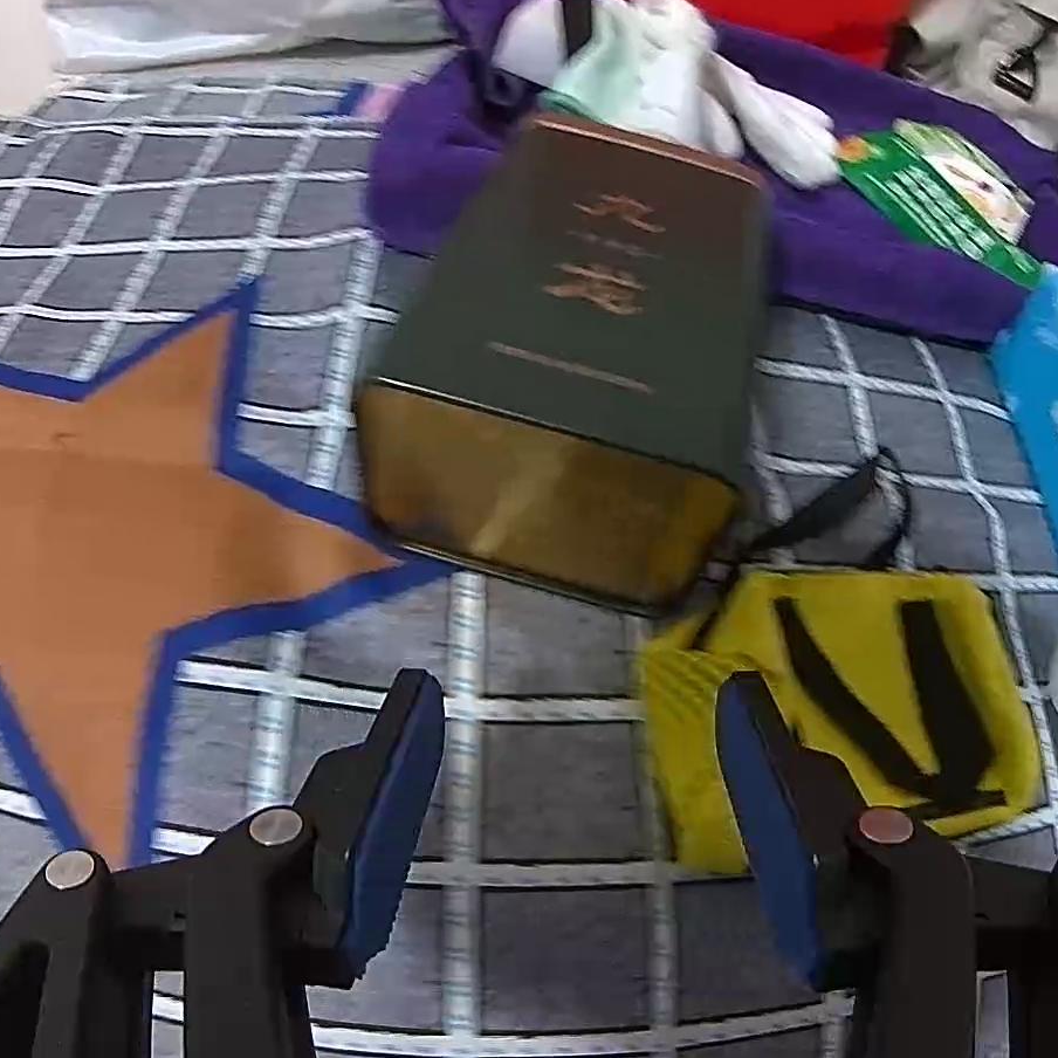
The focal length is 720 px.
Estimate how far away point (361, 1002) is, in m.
0.118
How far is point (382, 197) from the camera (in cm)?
21.6
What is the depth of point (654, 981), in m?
0.130
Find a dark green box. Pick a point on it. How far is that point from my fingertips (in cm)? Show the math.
Where the fingertips would meet: at (578, 694), depth ≈ 13.1 cm
Dark green box: at (555, 404), depth ≈ 13.0 cm
Forward = object depth − fingertip depth = 13.0 − 13.1 = -0.1 cm
Right of the fingertips ≈ -0.4 cm
Down from the fingertips ≈ -5.3 cm
Distance = √(forward² + right² + down²) = √((-0.1)² + (-0.4)² + (-5.3)²) = 5.3 cm
